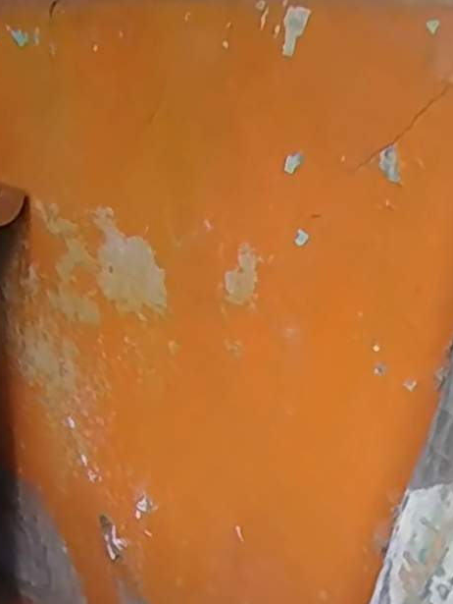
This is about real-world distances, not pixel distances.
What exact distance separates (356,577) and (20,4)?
0.56 m

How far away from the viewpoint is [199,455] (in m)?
0.55

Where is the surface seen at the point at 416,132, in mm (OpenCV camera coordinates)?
(99, -88, 359)

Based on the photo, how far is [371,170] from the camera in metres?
0.38

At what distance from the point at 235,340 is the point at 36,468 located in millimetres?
417

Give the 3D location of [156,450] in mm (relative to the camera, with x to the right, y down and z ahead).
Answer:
(-65, 138, 585)

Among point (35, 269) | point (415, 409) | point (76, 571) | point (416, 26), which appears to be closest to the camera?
point (416, 26)

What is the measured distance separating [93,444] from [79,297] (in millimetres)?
159

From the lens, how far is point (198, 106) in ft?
1.52

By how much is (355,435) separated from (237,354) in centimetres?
10.6

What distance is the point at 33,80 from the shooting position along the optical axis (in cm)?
59.6

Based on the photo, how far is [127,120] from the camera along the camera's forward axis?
52.0 cm

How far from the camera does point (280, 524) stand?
1.627 feet

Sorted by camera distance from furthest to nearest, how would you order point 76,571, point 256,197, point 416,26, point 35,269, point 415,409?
point 76,571 → point 35,269 → point 256,197 → point 415,409 → point 416,26

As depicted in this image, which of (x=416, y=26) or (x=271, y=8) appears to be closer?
(x=416, y=26)

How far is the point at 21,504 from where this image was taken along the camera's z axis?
0.81 m

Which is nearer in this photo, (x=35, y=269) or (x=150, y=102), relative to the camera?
(x=150, y=102)

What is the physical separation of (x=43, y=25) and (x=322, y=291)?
353 millimetres

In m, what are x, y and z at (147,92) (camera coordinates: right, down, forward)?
(-0.061, -0.158, 0.503)

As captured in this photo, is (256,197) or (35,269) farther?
(35,269)

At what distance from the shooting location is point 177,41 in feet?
1.53

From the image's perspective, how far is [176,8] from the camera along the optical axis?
0.46 meters
